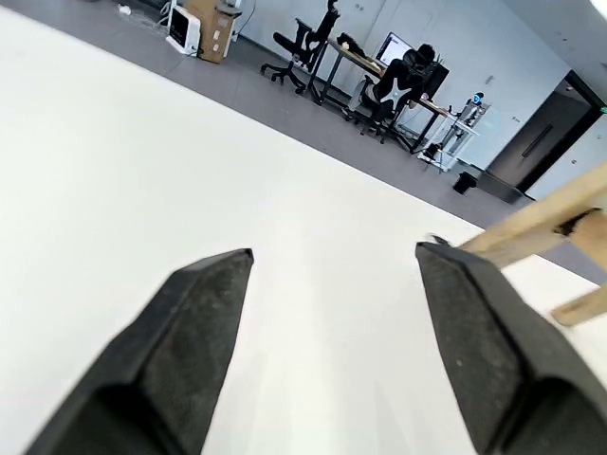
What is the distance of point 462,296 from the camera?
0.225 ft

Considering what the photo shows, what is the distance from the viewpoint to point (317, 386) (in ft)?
0.518

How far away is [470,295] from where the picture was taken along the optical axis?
0.214 feet

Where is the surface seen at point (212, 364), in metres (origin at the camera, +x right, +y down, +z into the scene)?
(-0.026, 0.031, 0.073)

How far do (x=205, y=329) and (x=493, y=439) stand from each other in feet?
0.220

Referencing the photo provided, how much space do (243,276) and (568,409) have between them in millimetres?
84

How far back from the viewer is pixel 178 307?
0.060 m

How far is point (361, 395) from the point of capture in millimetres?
166

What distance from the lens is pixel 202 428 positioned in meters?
0.066

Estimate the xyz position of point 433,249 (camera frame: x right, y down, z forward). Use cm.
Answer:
(3.5, 0.2, 8.5)

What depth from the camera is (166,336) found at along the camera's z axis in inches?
2.17

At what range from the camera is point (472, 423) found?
64 millimetres

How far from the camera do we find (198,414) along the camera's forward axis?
65 mm

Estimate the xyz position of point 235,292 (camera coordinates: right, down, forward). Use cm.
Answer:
(-2.5, 1.6, 9.0)
